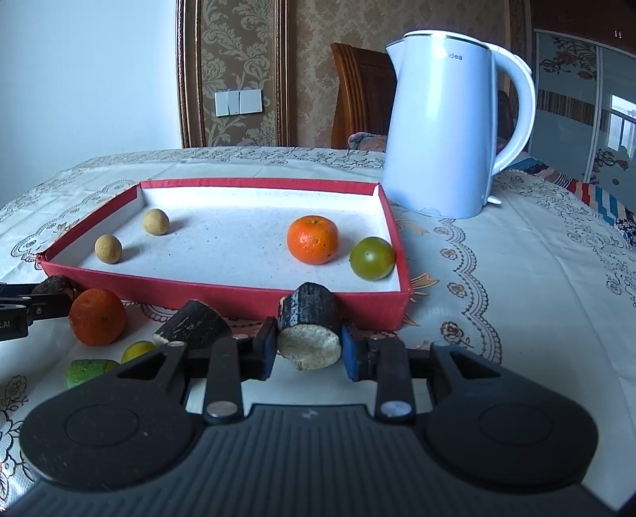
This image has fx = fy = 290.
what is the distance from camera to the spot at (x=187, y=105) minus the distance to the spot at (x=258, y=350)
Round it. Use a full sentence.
The depth gap between the spot at (x=258, y=350) and the farther spot at (x=187, y=105) is 0.76 m.
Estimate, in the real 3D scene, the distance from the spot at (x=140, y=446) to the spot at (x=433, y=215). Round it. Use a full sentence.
The vector from the spot at (x=140, y=446) to the spot at (x=433, y=215) has a length of 0.36 m.
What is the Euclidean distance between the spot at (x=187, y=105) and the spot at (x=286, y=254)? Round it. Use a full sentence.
distance from the spot at (x=187, y=105) to the spot at (x=286, y=254) is roughly 0.87 m
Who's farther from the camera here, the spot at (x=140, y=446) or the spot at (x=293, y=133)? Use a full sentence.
Of the two, the spot at (x=140, y=446) and the spot at (x=293, y=133), the farther is the spot at (x=293, y=133).
